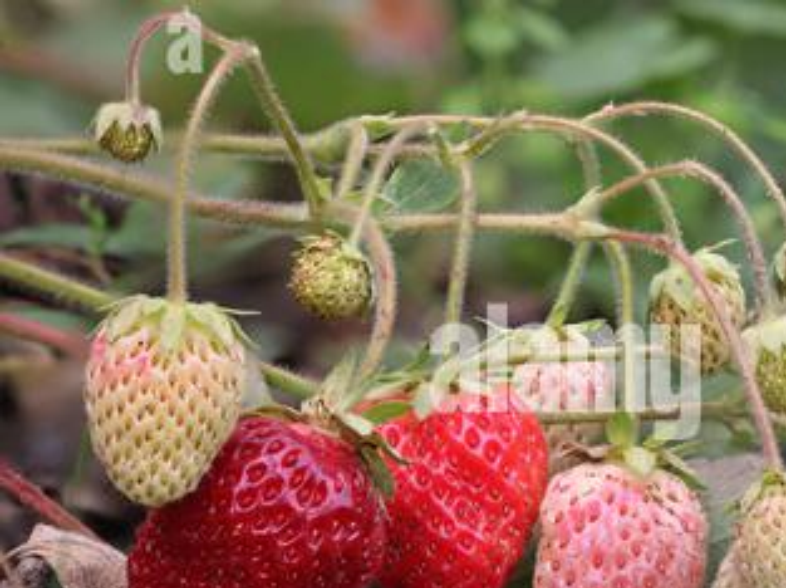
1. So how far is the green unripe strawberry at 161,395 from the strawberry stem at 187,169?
1.3 inches.
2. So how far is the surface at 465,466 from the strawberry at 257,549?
1.3 inches.
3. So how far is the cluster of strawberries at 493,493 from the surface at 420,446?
0.5 inches.
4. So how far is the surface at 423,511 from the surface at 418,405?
0.7 inches.
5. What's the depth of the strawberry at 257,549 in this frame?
16.3 inches.
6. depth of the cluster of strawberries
17.0 inches.
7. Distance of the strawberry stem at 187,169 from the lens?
16.4 inches.
